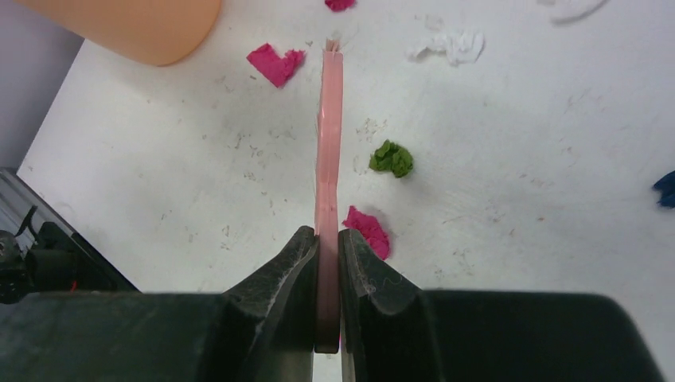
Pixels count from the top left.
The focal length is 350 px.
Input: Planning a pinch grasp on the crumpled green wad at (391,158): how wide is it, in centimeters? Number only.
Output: 4.5
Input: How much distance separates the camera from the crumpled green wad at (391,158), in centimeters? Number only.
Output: 38.7
